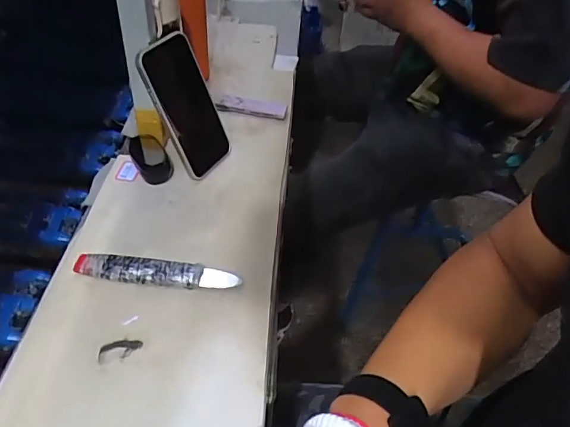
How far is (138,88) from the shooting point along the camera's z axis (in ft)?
1.810

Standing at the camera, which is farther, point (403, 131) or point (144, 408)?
point (403, 131)

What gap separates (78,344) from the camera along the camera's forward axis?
42.3cm

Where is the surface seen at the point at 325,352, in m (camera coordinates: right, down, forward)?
(0.105, 0.366, 1.229)

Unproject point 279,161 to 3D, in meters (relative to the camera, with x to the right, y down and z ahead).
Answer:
(-0.006, -0.066, 0.598)

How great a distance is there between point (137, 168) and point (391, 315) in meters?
0.915

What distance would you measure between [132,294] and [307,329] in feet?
2.747

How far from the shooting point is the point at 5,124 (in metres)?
0.809

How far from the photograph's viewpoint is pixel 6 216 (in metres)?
0.603

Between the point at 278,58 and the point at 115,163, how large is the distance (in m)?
0.365

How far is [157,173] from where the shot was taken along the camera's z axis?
1.851ft

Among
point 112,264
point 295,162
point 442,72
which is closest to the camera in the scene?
point 112,264

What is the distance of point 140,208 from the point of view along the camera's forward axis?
541 millimetres

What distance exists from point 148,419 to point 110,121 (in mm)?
534

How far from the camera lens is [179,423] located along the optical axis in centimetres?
38.9

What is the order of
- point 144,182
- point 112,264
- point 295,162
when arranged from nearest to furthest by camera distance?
point 112,264, point 144,182, point 295,162

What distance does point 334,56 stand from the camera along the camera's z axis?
3.599 ft

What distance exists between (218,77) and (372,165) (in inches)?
12.39

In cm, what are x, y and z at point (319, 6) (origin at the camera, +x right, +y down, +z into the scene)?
(15.9, -96.7, 218.4)

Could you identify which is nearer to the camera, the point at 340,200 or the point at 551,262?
the point at 551,262

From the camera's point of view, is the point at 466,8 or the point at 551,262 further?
the point at 466,8

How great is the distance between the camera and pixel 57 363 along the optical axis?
40.8cm

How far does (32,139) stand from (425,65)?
0.704 m
